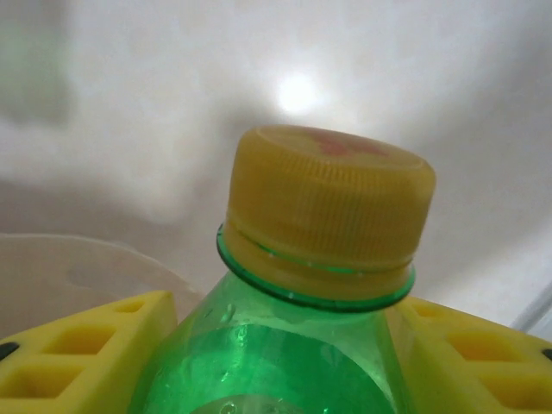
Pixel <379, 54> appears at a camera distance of thirty-three centimetres.
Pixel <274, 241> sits seven centimetres from the camera.
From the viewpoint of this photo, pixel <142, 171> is thirty-three centimetres away.
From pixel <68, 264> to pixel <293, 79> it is twenty-seven centimetres.
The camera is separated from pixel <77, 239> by thirty centimetres.
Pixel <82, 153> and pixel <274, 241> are thirty centimetres apart.
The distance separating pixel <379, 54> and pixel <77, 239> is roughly thirty-three centimetres.
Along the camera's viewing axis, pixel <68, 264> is thirty-one centimetres out.
